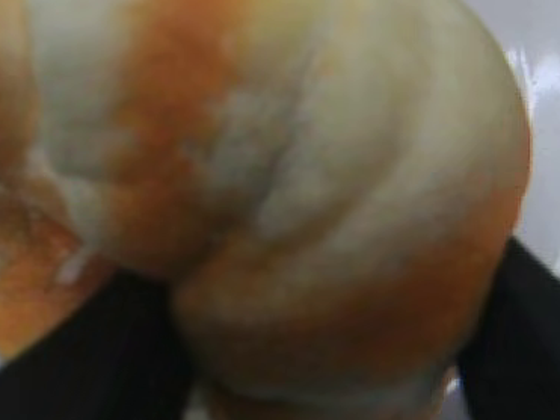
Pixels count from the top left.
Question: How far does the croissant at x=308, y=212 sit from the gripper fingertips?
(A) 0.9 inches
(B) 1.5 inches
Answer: B

